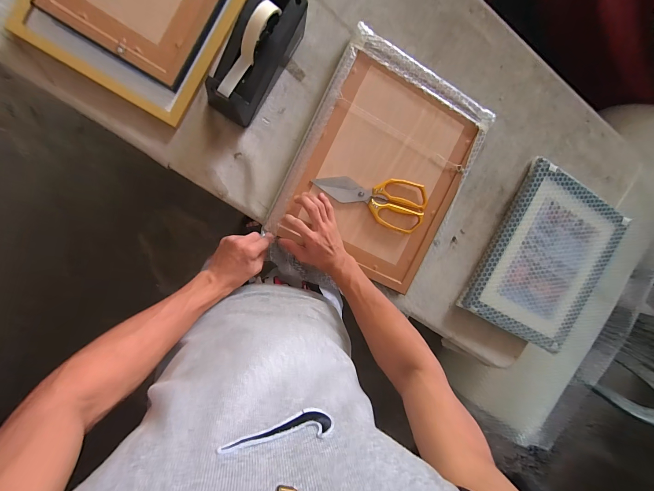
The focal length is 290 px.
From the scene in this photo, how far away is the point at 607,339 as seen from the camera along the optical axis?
0.947 metres

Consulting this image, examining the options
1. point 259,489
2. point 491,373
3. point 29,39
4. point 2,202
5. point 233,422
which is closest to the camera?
point 259,489

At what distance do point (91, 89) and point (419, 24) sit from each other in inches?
23.53

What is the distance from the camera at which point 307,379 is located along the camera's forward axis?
29.2 cm

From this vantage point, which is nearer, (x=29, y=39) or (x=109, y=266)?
(x=29, y=39)

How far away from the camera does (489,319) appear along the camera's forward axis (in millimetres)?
638

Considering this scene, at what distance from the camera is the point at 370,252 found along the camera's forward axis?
1.910 feet

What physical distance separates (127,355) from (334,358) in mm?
247

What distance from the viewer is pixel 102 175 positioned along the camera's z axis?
1.246m

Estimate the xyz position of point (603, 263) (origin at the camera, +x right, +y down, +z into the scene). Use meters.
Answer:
(0.661, 0.043, 0.683)

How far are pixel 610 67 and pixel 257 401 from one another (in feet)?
4.203

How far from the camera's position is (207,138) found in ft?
1.681

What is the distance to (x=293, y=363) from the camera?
12.40 inches

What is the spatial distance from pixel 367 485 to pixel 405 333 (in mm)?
255

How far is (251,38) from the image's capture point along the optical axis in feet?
1.342

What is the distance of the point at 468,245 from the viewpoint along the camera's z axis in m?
0.633

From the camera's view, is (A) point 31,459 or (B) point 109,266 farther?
(B) point 109,266

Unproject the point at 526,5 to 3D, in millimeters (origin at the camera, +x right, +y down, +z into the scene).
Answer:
(687, -822, 981)

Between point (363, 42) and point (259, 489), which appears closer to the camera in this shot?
point (259, 489)

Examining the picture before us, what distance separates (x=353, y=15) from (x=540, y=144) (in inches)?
19.02

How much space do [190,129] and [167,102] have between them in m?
0.054

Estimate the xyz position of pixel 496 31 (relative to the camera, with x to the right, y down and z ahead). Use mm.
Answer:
(347, -437, 585)

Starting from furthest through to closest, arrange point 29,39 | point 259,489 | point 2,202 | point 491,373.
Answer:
1. point 2,202
2. point 491,373
3. point 29,39
4. point 259,489
